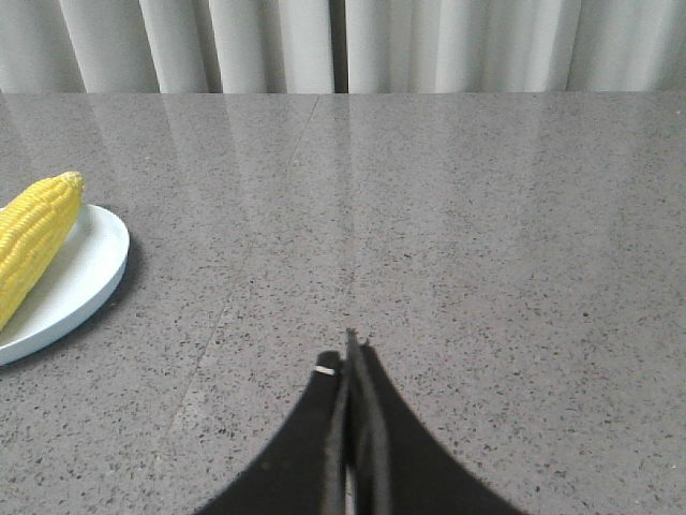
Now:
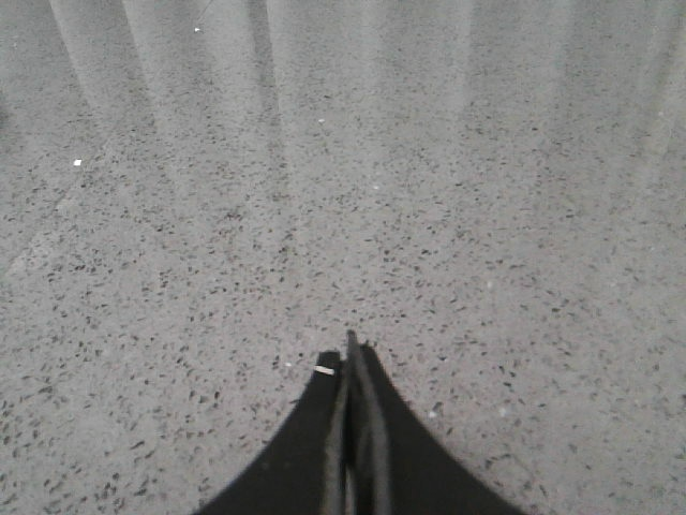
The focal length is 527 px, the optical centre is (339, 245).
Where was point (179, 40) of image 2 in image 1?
[282, 174]
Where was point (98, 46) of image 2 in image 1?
[215, 176]
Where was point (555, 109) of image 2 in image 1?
[606, 293]
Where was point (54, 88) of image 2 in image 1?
[185, 226]
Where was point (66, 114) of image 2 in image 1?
[198, 258]
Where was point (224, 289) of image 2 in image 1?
hidden
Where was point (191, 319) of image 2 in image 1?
hidden
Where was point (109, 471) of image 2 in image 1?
out of view
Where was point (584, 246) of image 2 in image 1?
[618, 457]
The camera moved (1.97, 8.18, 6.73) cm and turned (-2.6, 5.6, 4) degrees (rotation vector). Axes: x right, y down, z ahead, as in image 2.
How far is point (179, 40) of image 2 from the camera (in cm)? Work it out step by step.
Match in image 1: (282, 174)
Lens distortion: small
Without the rotation = (282, 174) rotated by (2.6, -5.6, -4) degrees = (223, 154)
Disparity in y = 154 − 40 = 114 px
Pixels from centre = 154 − 245 = -91 px
Depth = (focal length × move down − pixels from centre × move ahead) / disparity = (527 × 8.18 − (-91) × 6.73) / 114 = (4310.86 − (-612.43)) / 114 = 4923.29 / 114 = 43.2 cm
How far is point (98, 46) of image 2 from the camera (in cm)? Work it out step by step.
Match in image 1: (215, 176)
Lens distortion: small
Without the rotation = (215, 176) rotated by (2.6, -5.6, -4) degrees = (153, 160)
Disparity in y = 160 − 46 = 114 px
Pixels from centre = 160 − 245 = -85 px
Depth = (focal length × move down − pixels from centre × move ahead) / disparity = (527 × 8.18 − (-85) × 6.73) / 114 = (4310.86 − (-572.05)) / 114 = 4882.91 / 114 = 42.8 cm
